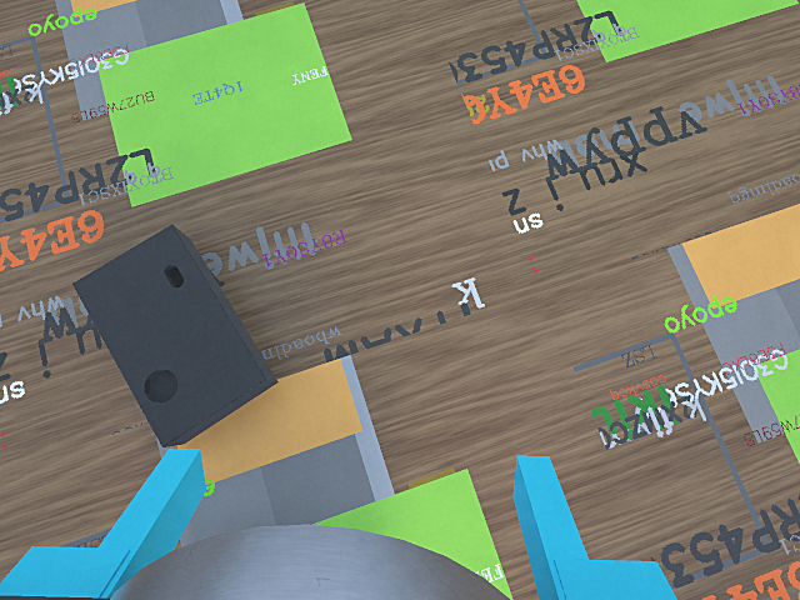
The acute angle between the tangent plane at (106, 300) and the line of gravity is 90°.
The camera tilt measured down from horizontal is 78°.
